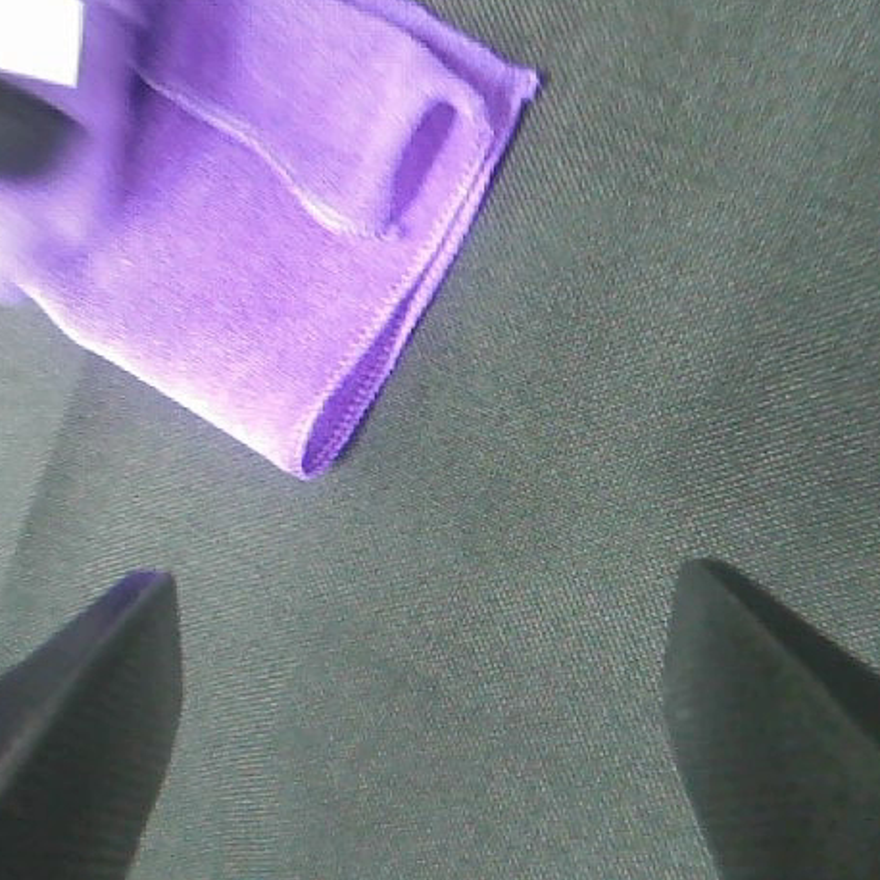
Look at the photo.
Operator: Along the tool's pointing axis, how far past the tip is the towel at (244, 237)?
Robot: 0.203m
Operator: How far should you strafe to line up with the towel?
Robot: Left: 0.051m
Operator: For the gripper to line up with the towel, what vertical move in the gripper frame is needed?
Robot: Up: 0.008m
